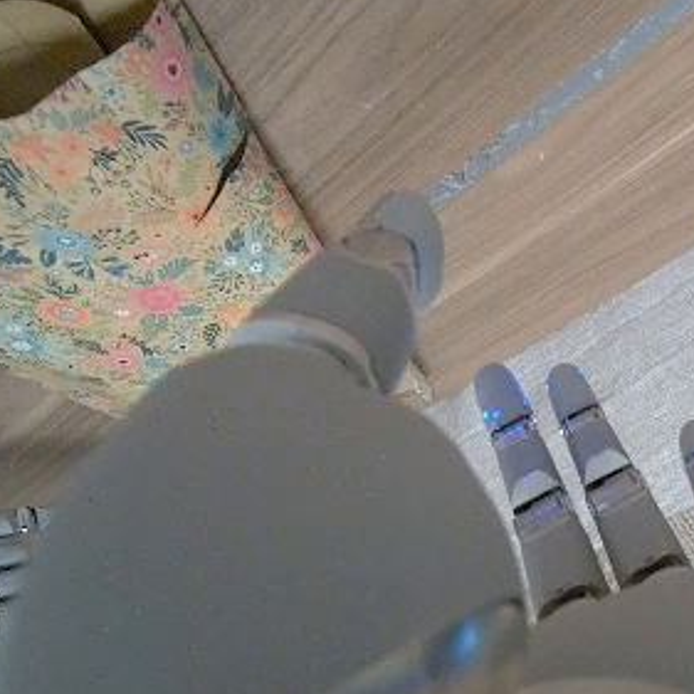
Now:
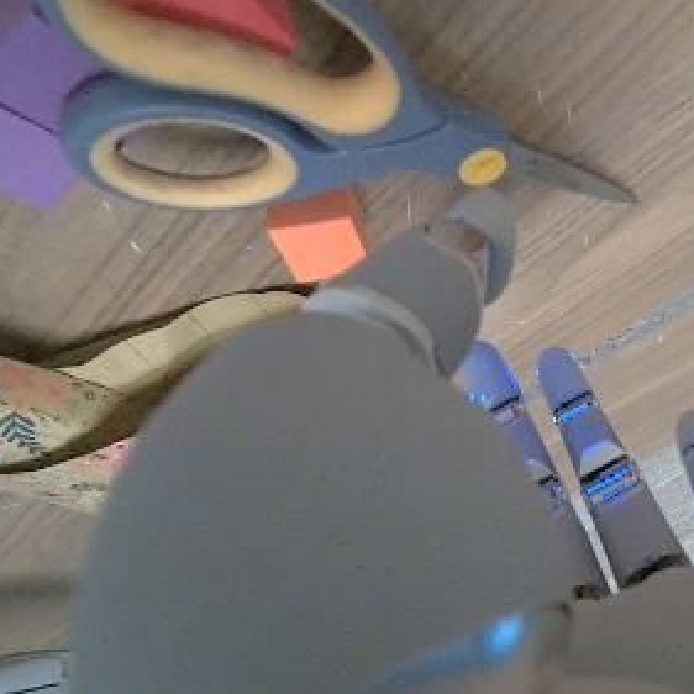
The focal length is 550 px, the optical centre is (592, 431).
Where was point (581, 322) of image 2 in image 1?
[441, 115]
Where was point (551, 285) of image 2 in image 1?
[391, 50]
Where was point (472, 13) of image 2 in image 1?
out of view
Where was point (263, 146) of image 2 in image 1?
out of view
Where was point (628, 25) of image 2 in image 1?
out of view
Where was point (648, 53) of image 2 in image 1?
out of view
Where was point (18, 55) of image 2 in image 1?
out of view
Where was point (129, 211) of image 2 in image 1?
out of view
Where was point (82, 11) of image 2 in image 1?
out of view
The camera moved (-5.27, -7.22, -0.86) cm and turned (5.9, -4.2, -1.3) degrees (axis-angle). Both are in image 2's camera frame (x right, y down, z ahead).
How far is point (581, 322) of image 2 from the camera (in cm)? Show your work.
Same point in image 1: (441, 115)
Lens distortion: small, but non-square pixels can throw off triangulation
Depth ≈ 34.9 cm
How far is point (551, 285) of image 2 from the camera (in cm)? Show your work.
Same point in image 1: (391, 50)
Lens distortion: small, but non-square pixels can throw off triangulation
Depth ≈ 30.4 cm
